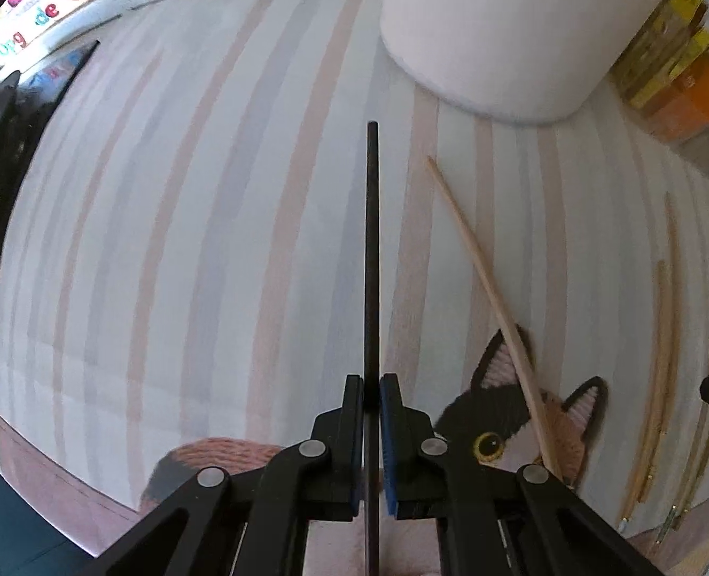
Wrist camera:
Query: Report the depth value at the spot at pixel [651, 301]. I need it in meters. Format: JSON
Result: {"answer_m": 0.164}
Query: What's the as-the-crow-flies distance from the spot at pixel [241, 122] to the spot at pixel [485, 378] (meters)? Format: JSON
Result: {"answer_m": 0.223}
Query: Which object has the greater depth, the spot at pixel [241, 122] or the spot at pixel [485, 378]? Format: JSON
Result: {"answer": "spot at pixel [241, 122]"}
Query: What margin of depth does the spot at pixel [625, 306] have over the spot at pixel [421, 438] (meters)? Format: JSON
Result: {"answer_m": 0.083}
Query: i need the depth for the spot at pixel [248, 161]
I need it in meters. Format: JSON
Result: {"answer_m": 0.191}
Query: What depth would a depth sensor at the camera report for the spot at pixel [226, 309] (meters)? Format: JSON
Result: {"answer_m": 0.178}
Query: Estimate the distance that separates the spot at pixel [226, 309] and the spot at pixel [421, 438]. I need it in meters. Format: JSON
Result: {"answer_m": 0.137}
